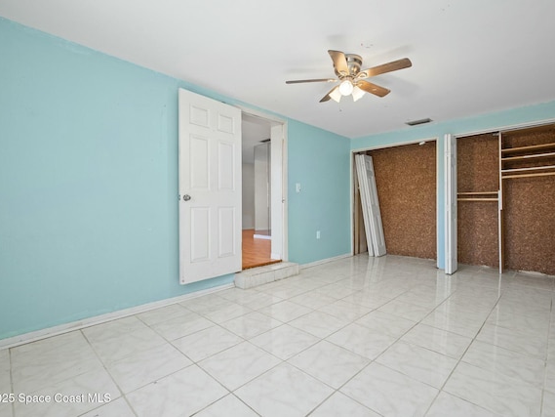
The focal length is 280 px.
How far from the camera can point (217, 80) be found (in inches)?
122

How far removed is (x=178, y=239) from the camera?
3.05 metres

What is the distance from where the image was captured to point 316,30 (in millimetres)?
2155

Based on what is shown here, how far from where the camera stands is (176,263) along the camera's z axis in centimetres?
305

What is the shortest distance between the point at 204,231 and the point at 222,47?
6.12 ft

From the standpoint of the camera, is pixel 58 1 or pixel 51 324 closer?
pixel 58 1

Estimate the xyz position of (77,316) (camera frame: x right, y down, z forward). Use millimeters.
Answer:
(-1706, 927, 2446)

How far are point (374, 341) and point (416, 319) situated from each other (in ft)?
2.11

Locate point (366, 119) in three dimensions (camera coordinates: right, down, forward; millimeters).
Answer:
(1434, -1427, 4355)

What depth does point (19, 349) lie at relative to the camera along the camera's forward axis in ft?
7.00

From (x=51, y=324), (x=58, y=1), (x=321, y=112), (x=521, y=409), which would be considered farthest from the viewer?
(x=321, y=112)

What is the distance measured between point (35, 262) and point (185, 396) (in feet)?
5.54

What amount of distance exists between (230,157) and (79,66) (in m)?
1.60

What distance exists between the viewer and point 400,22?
203 cm

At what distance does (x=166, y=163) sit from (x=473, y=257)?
506 centimetres

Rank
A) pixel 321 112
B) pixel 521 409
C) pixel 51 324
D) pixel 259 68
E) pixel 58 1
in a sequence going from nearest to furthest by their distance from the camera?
pixel 521 409
pixel 58 1
pixel 51 324
pixel 259 68
pixel 321 112

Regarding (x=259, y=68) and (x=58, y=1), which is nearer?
(x=58, y=1)

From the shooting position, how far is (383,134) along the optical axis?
5.14m

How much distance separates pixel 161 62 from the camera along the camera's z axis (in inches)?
108

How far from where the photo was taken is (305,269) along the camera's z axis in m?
4.52

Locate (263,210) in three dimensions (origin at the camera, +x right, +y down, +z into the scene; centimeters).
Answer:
(-40, 6, 852)

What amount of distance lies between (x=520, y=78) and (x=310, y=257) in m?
3.57

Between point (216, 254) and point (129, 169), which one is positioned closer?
point (129, 169)
